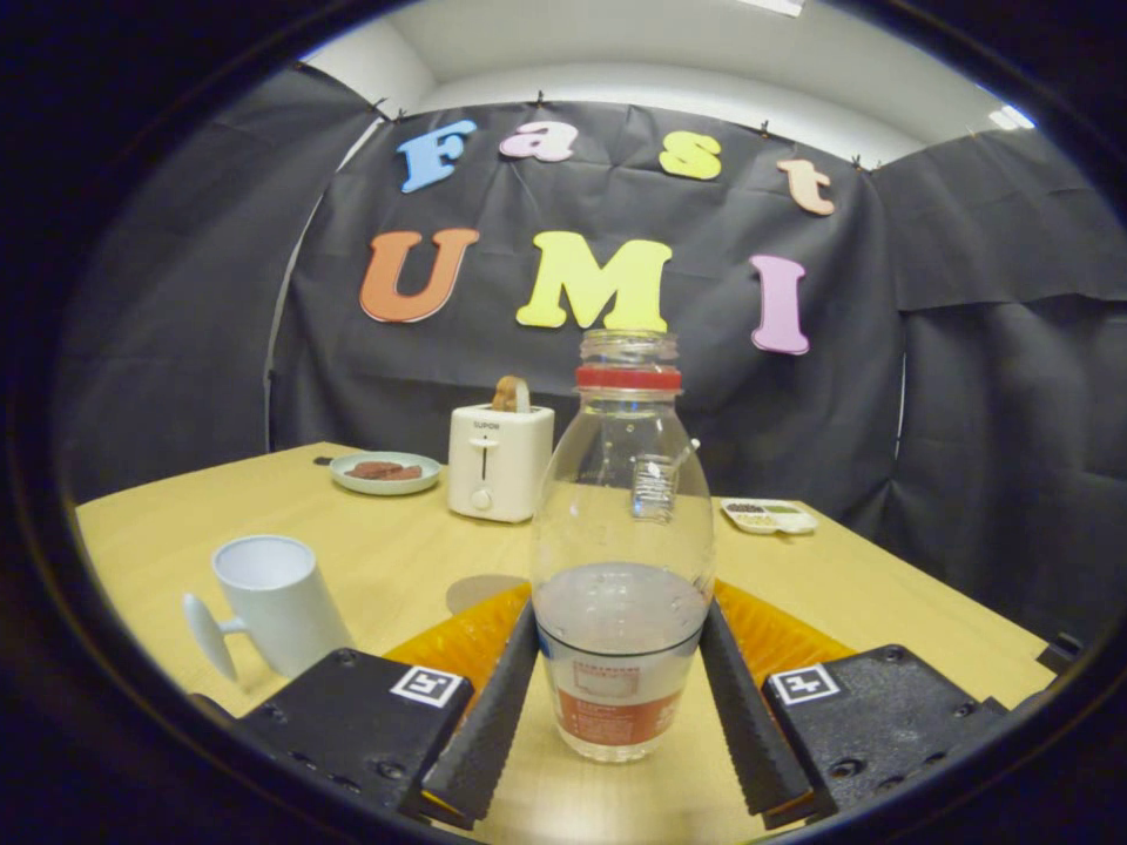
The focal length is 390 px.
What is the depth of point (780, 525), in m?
0.533
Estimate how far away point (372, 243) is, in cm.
77.5
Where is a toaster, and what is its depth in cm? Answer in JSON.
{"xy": [499, 438], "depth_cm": 46.2}
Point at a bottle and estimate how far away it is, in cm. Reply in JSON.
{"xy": [620, 573], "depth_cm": 9.9}
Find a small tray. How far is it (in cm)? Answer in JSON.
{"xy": [761, 514], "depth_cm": 57.4}
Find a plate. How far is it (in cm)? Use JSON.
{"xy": [379, 488], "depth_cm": 47.9}
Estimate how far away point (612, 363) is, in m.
0.104
